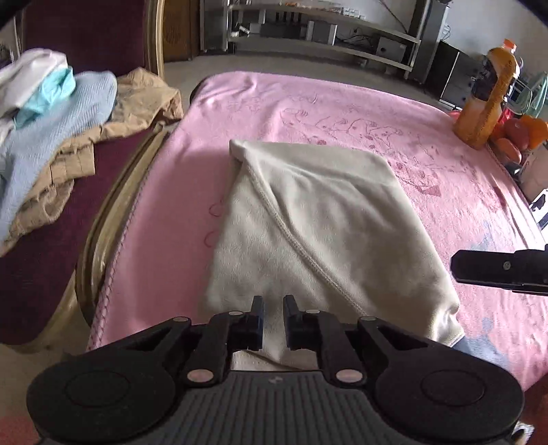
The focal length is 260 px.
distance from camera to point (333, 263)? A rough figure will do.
Roughly 19 centimeters

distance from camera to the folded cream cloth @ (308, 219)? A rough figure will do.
Roughly 21 centimeters

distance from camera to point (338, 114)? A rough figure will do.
Roughly 40 centimeters

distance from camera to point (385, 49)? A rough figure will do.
Roughly 165 centimeters

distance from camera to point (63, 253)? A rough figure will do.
Roughly 17 centimeters

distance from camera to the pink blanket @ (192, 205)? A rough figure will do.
Roughly 26 centimeters

